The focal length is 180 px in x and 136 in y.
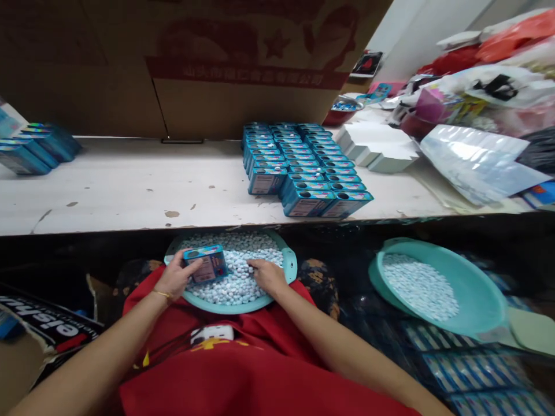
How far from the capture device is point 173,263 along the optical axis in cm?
32.2

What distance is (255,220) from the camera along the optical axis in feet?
1.401

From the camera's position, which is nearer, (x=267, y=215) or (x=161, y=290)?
(x=161, y=290)

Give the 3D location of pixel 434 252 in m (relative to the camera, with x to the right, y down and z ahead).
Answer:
(0.502, 0.195, 0.733)

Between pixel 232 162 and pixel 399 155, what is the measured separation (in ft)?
1.685

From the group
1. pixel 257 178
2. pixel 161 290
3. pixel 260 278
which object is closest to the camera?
pixel 161 290

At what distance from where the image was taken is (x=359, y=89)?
1.399m

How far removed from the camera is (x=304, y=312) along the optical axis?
317 millimetres

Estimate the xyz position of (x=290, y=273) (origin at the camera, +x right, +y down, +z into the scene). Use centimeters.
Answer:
(2.9, 21.7, 46.7)

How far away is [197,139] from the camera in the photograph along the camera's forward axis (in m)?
0.609

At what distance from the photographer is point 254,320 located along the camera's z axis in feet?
1.068

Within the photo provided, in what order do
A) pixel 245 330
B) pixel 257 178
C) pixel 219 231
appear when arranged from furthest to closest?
pixel 219 231 → pixel 257 178 → pixel 245 330

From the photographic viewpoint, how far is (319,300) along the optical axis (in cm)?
40.9

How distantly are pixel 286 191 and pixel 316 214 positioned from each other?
0.101 meters

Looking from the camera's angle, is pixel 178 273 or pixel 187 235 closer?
pixel 178 273

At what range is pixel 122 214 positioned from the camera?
351 mm

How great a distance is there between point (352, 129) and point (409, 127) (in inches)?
13.53

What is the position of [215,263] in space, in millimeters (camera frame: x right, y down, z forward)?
(-130, 154, 359)

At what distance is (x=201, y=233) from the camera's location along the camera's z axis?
1.547ft

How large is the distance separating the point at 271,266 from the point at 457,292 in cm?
66.8

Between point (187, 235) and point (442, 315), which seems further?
point (442, 315)

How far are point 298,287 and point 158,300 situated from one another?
0.299m

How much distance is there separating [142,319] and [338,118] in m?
1.086
